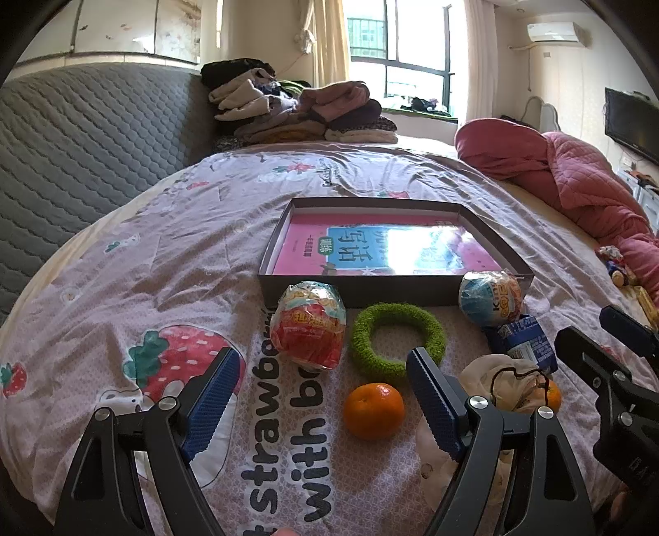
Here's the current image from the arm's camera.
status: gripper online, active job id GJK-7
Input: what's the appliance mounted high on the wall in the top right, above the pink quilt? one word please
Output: aircon
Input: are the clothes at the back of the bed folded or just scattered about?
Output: they're folded and stacked in a pile.
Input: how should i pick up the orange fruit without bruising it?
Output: grip it gently around the sides
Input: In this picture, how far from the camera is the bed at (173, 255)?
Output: That's 0.308 m.
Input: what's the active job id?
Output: the active job id is GJK-7.
